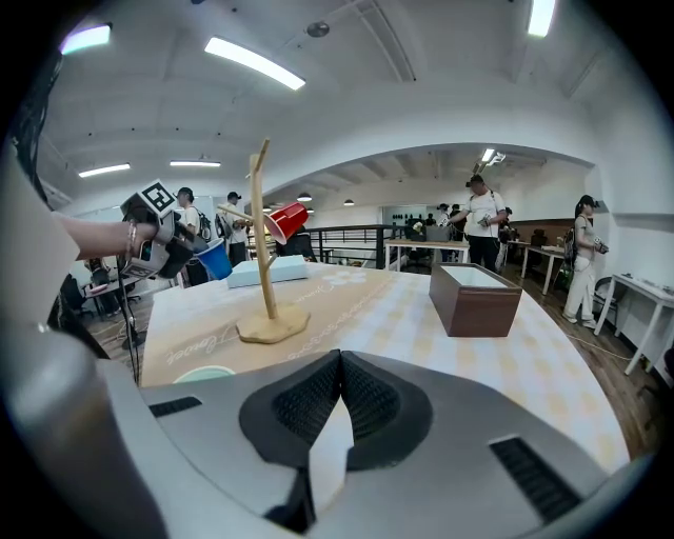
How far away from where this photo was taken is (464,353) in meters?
0.201

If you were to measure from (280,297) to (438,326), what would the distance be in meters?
0.414

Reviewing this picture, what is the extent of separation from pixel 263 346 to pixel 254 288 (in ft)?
1.144

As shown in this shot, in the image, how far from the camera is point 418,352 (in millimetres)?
222

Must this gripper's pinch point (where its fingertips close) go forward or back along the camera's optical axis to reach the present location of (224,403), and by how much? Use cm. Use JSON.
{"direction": "back", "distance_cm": 6.6}

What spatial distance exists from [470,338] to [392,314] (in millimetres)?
166

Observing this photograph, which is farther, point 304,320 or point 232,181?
point 232,181

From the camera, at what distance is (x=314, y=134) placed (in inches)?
109.52

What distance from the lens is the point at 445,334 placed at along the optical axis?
0.254m

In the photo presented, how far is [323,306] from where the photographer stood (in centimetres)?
39.3

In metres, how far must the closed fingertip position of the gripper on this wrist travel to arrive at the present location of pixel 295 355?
0.160

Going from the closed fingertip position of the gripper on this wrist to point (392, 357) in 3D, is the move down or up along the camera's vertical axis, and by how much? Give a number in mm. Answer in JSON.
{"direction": "down", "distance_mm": 76}

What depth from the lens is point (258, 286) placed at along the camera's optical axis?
556 millimetres

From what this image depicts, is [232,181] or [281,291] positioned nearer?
[281,291]

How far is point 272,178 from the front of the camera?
12.405 ft

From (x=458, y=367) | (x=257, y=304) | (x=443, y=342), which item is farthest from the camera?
(x=257, y=304)

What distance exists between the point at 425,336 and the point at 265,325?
30.7 centimetres

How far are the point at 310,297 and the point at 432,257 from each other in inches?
152.62

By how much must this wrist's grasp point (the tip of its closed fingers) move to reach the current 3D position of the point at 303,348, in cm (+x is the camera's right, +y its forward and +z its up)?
(-5.1, 14.0, -7.3)

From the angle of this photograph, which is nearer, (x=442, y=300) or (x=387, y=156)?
(x=442, y=300)

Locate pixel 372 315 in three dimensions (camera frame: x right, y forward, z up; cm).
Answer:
(7.4, 34.5, -9.5)

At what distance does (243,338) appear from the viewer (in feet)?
0.844

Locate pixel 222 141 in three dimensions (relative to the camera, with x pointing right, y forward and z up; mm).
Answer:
(-3131, 2989, 3537)

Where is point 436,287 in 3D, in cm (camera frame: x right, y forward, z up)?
(23.9, 35.5, -3.8)

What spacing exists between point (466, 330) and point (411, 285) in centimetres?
27.8

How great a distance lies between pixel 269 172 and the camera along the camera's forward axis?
3.783 m

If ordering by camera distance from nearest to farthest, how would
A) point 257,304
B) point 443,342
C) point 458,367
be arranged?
1. point 458,367
2. point 443,342
3. point 257,304
